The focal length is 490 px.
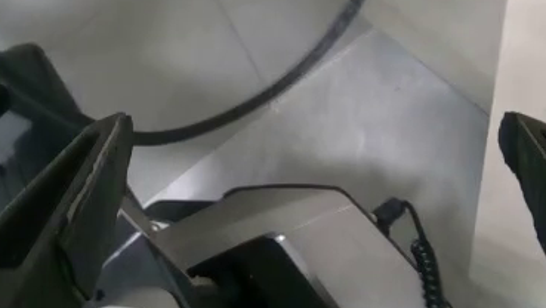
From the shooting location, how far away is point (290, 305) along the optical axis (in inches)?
21.71

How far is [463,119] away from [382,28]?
0.774 feet

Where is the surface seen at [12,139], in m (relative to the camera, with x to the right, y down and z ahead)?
(-0.233, -0.013, 0.437)

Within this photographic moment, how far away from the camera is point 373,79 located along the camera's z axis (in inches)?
34.50

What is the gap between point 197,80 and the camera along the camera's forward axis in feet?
2.75

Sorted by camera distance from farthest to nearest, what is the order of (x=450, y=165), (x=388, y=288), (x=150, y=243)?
(x=450, y=165) > (x=388, y=288) > (x=150, y=243)

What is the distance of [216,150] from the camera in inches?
37.19

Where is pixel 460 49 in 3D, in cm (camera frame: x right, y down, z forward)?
(28.8, -16.0, 72.8)

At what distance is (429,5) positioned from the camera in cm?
71.5

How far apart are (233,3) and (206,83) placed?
0.508 ft

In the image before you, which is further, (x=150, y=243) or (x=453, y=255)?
(x=453, y=255)

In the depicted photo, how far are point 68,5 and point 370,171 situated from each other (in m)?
0.52

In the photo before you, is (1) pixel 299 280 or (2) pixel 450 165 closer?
(1) pixel 299 280

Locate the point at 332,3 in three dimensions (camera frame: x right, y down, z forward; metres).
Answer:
(0.109, -0.275, 0.871)

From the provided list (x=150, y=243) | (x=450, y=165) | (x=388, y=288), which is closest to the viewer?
(x=150, y=243)

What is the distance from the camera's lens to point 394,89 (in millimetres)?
855

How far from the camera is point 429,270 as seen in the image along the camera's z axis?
0.54m

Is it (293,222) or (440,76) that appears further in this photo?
(440,76)

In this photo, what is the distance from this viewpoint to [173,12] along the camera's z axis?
0.73m

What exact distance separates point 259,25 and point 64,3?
0.31m

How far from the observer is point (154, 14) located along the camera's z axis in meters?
0.71

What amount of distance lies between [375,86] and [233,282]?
1.535ft

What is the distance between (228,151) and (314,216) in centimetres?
37.1
